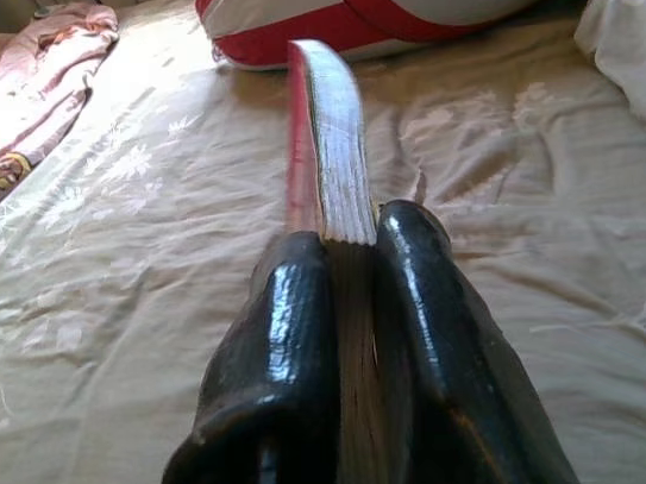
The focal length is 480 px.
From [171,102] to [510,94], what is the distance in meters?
0.561

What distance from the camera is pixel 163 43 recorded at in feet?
3.595

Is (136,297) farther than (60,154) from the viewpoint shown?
No

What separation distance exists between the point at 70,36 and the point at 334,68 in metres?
1.227

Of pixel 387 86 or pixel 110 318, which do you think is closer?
pixel 110 318

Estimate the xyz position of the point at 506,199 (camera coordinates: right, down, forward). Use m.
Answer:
(0.175, -0.041, 0.451)

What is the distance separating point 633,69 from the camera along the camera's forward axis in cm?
46.3

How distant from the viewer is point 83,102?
0.914 metres

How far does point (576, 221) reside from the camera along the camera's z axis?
1.324 ft

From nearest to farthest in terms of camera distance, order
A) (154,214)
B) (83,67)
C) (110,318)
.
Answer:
(110,318) → (154,214) → (83,67)

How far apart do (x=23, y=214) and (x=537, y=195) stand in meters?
0.655

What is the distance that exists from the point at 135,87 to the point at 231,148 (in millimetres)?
393

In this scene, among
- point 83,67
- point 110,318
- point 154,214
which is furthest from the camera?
point 83,67

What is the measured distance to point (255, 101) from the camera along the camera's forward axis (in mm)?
754

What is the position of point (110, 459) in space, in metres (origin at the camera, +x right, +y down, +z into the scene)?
(-0.157, 0.160, 0.357)

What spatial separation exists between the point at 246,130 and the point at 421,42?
0.968ft

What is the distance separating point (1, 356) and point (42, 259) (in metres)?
0.142

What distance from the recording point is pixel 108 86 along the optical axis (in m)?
0.964

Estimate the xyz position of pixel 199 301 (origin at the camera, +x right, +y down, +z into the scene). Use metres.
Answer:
(-0.117, 0.056, 0.451)

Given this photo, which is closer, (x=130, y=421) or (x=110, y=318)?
(x=130, y=421)

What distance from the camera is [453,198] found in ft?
1.538

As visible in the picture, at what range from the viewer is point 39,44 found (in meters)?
1.147

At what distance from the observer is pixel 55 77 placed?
0.961 m
